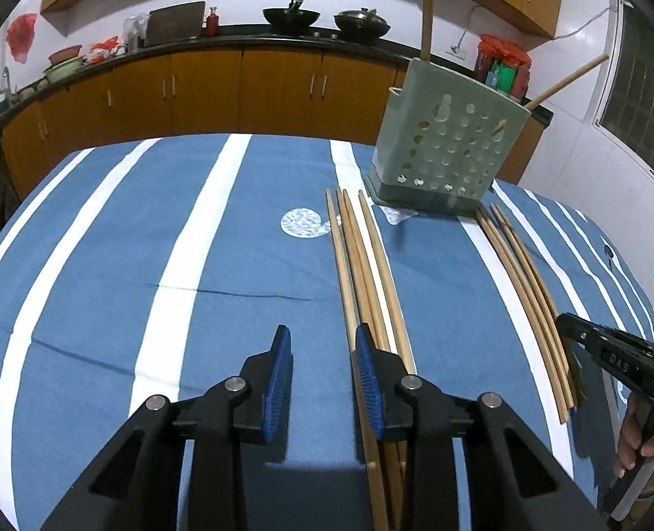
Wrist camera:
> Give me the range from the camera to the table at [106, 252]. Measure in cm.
15.9 centimetres.
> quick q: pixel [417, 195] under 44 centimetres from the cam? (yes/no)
Yes.
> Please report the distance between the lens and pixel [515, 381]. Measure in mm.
145 millimetres.
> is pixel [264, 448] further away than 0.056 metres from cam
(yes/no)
Yes.
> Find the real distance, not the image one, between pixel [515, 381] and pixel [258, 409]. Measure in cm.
17.7 centimetres.
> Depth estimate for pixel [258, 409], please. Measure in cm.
7.0 centimetres.
